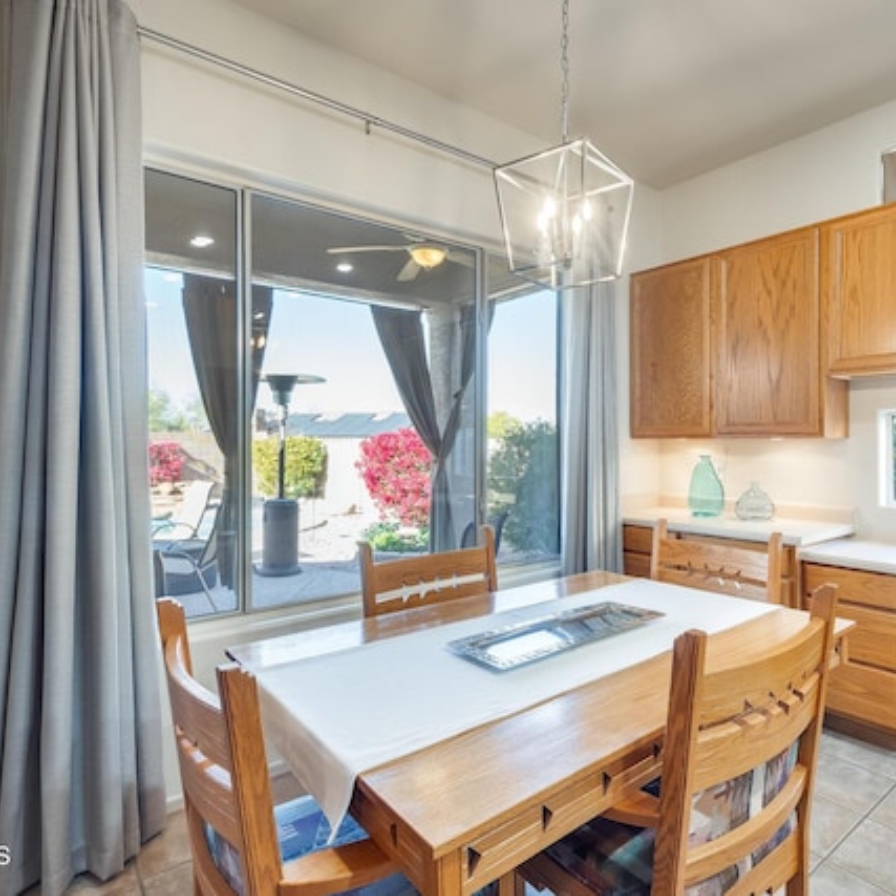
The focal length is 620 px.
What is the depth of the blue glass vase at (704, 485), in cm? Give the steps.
Opposite edges: (705, 454), (705, 517)
Actual size ≈ 37.1 cm
Size in the image = 517 - 454 = 63 px
Depth = focal length · actual size / size in the image = 620 · 37.1 / 63 = 365.1 cm
